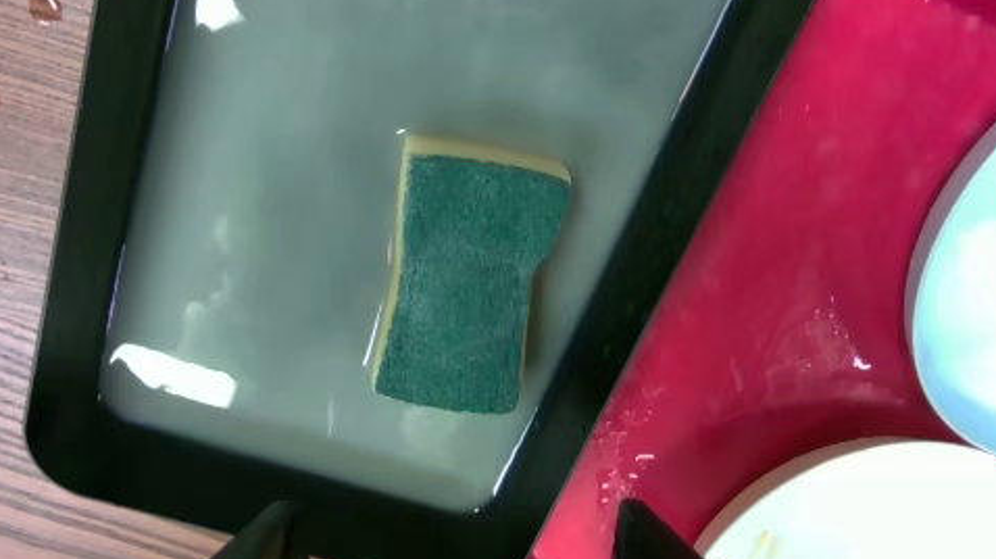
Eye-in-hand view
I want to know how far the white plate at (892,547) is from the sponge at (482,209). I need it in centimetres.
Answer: They're about 25.0 centimetres apart.
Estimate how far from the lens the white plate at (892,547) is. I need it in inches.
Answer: Roughly 11.9 inches from the viewpoint.
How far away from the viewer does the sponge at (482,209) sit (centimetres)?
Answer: 21.7 centimetres or so.
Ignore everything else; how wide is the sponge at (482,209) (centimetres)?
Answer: It's about 4.7 centimetres across.
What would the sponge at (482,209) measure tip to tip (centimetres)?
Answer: Estimated 9.4 centimetres.
